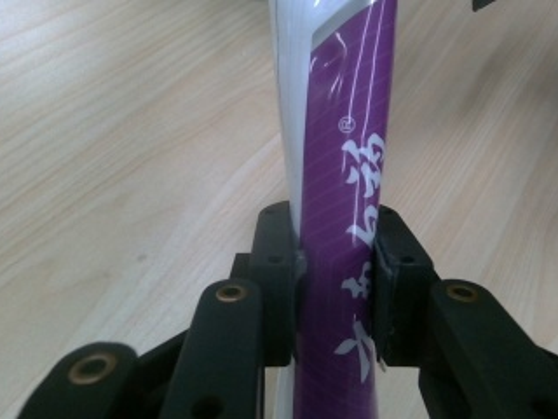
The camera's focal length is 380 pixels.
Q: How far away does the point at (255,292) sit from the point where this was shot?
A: around 7.1 cm
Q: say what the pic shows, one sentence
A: A black gripper holds a shiny purple and white package upright over a light wood-grain surface.
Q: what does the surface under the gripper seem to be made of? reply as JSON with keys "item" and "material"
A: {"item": "surface under the gripper", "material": "wood or wood-effect laminate"}
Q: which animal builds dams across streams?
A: the beaver
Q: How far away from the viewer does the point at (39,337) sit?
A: around 14.5 cm
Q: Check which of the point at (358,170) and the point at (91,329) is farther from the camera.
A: the point at (91,329)
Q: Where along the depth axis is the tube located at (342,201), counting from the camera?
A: around 8.3 cm
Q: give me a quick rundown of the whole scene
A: Two black gripper fingers are closed around a glossy purple and white package with white Chinese-style lettering down its side. Behind it is a pale surface with a wood grain. A small dark object just pokes in at the top right edge.
